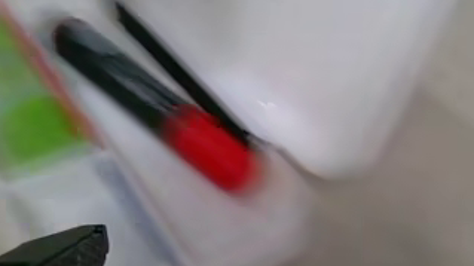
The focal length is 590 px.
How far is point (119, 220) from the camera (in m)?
0.190
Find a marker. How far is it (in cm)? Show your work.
Position in the image: (180, 124)
Edge pixels: (139, 121), (166, 88)
Size in the image = sqrt((166 - 139)**2 + (121 - 88)**2) = 43 px
True size ~ 1.6 cm
Depth = focal length * true size / size in the image = 590 * 1.6 / 43 = 22.0 cm
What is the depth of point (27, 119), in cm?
21.9
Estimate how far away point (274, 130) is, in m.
0.199
